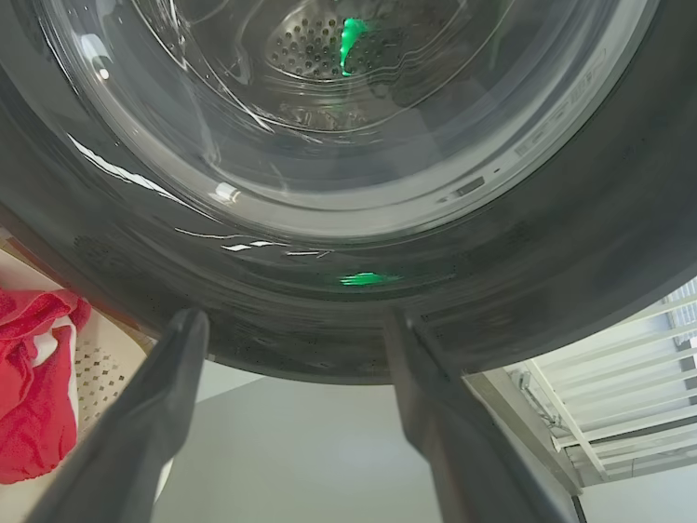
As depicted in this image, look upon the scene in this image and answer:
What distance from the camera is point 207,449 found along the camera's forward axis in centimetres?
63.7

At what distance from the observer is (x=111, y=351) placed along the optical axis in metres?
0.442

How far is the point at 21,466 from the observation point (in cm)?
35.2

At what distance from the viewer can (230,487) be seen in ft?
2.132

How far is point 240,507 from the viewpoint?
0.658 m

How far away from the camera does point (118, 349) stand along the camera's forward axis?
44.0cm

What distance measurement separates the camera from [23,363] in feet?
1.160

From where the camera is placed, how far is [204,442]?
63.7 cm
